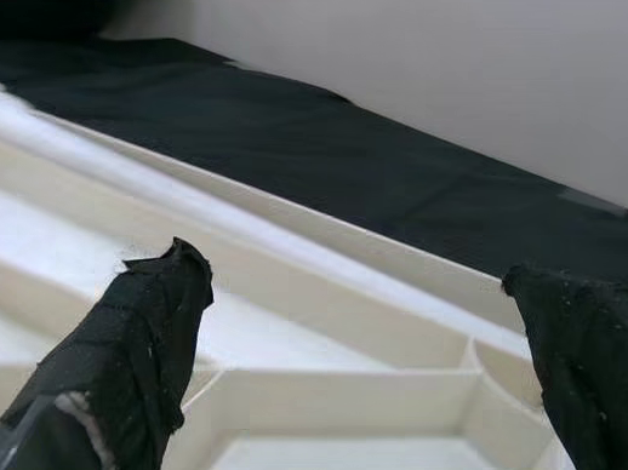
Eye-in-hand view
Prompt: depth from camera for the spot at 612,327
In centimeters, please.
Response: 7.0

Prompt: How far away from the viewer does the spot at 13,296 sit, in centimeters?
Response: 22.3

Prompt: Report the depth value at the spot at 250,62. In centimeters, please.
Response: 75.8

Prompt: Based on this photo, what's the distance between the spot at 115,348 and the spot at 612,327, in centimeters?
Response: 6.9

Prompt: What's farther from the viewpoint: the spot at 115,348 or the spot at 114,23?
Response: spot at 114,23

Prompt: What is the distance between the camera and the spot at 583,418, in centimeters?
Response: 7.4

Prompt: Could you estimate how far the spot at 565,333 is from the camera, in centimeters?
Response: 8.2

